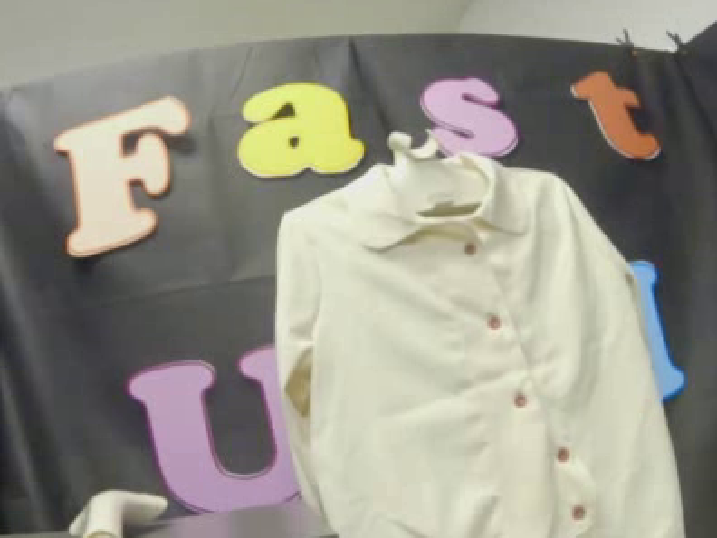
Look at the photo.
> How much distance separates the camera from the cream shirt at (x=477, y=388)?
About 0.646m.
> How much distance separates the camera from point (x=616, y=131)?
About 1.357m.
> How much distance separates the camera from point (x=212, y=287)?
About 1.029m.
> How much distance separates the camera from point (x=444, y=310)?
About 0.686m.
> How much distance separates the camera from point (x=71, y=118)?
About 1.128m.
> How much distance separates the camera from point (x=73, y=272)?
About 1.004m.
